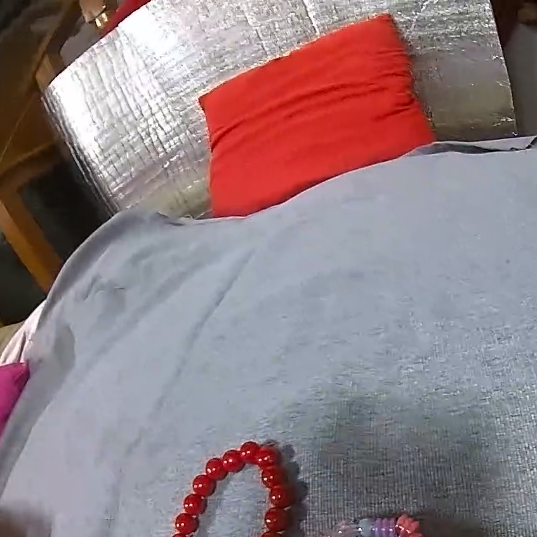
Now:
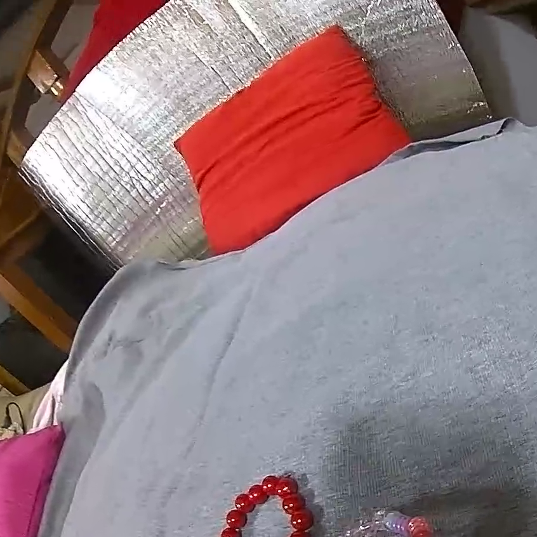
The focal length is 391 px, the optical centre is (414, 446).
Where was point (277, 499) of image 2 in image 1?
[255, 468]
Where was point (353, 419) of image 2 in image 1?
[353, 393]
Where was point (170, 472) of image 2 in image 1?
[135, 426]
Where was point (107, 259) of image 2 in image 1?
[106, 205]
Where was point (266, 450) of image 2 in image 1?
[249, 414]
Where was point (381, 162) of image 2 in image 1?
[403, 154]
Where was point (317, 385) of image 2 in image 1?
[315, 354]
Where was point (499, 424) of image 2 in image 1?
[515, 422]
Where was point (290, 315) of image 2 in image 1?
[292, 282]
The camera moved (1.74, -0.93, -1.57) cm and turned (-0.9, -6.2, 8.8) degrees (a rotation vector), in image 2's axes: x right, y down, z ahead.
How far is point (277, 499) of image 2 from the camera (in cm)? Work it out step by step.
Match in image 1: (255, 468)
Lens distortion: too large to triangulate
Depth: about 17.7 cm
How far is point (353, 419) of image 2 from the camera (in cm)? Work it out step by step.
Match in image 1: (353, 393)
Lens distortion: small
With the camera's turn undone = (353, 393) rotated by (0.9, 6.2, -8.8) degrees = (388, 394)
Shift in x = 388 - 353 = 35 px
Pixels from centre = 388 - 414 = -26 px
Depth = (focal length * move right - pixels from centre * move ahead) / shift = (391 * 1.74 - (-26) * (-1.57)) / 35 = (680.34 - 40.82) / 35 = 639.52 / 35 = 18.3 cm
